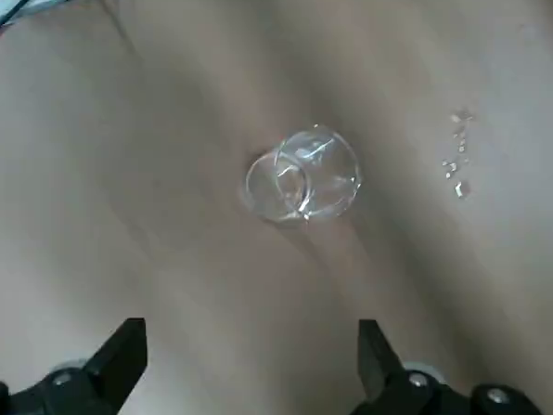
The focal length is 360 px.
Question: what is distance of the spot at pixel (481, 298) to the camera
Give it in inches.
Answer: Roughly 22.6in.

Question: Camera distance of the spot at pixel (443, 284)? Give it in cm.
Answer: I'd say 54.9cm.

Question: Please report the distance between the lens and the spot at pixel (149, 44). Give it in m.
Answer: Roughly 0.418m.

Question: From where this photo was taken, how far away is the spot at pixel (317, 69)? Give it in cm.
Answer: Estimated at 49.9cm.

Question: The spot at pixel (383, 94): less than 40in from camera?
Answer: yes

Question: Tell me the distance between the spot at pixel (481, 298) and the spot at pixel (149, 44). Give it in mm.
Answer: Roughly 604mm.

